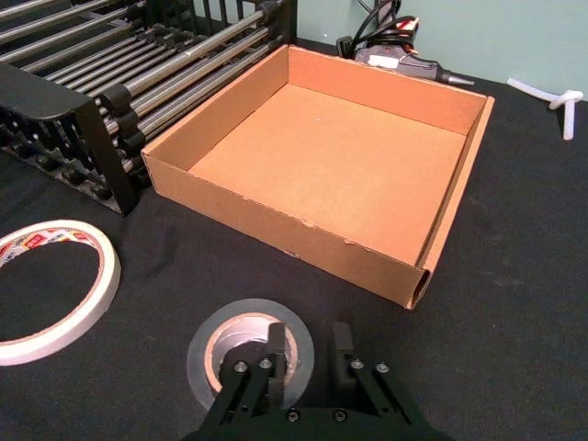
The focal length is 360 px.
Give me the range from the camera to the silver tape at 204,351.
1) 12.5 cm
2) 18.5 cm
2

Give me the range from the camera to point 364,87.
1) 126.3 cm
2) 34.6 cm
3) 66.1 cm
2

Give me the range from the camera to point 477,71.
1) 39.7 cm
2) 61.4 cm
1

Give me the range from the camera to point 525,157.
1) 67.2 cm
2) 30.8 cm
2

